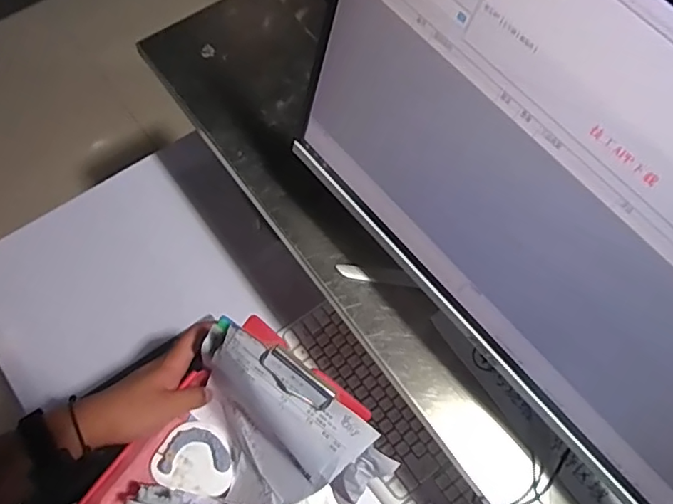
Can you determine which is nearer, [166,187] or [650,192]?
[650,192]

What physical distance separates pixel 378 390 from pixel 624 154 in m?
0.522

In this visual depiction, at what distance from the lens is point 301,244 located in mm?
613

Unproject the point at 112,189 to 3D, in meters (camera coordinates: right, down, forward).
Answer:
(-0.349, -0.098, 0.839)

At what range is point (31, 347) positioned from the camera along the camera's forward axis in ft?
2.573

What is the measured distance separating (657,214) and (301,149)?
1.061 feet

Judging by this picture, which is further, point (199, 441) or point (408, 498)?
point (408, 498)

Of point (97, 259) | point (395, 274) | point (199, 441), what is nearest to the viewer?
point (199, 441)

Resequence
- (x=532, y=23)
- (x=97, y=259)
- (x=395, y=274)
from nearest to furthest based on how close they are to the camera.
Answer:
(x=532, y=23) < (x=395, y=274) < (x=97, y=259)

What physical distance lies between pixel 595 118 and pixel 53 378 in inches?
30.38

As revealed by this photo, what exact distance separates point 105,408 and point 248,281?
1.225ft

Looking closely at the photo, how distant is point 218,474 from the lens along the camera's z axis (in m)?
0.531

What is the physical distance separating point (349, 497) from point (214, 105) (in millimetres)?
468

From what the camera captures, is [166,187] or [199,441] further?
[166,187]

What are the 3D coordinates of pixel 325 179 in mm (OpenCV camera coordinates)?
(-12, -71, 551)

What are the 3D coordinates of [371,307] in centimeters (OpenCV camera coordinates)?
(3.7, 6.1, 59.4)

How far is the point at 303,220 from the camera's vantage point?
2.040ft

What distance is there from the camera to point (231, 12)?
0.725m

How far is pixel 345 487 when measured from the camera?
19.83 inches

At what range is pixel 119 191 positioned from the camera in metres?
0.839

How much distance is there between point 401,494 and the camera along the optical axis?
28.28 inches

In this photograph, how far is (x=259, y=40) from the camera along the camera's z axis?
0.716m

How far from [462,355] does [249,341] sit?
26.0 centimetres
